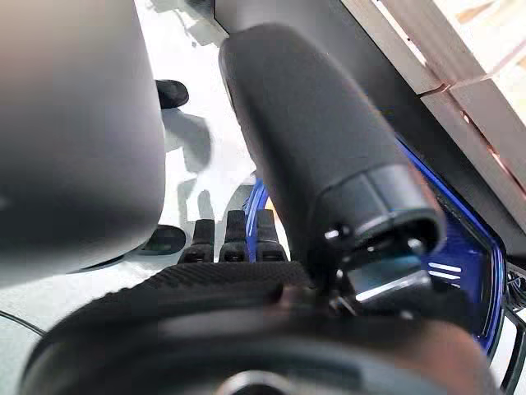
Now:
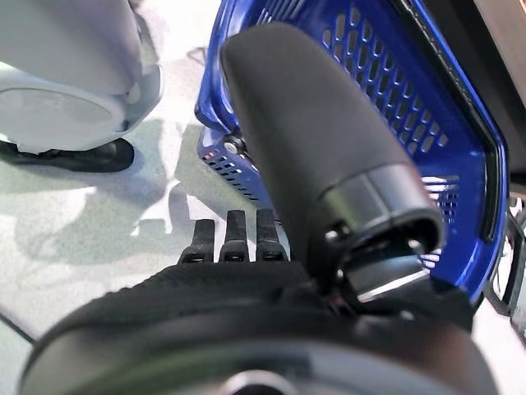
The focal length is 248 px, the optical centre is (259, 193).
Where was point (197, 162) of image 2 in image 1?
hidden
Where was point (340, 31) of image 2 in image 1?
hidden
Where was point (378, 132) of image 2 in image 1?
on the gripper
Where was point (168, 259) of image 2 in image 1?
hidden
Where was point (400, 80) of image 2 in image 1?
hidden
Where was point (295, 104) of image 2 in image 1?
on the gripper
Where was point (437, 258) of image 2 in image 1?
hidden
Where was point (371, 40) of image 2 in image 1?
hidden
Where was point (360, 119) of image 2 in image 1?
on the gripper
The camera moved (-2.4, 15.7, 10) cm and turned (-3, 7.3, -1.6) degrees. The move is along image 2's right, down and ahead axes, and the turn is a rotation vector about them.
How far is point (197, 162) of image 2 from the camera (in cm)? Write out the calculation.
Same point in image 1: hidden, so can't triangulate
Depth by eye ≈ 50.3 cm
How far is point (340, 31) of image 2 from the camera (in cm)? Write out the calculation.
Same point in image 1: hidden, so can't triangulate
Depth by eye ≈ 36.3 cm
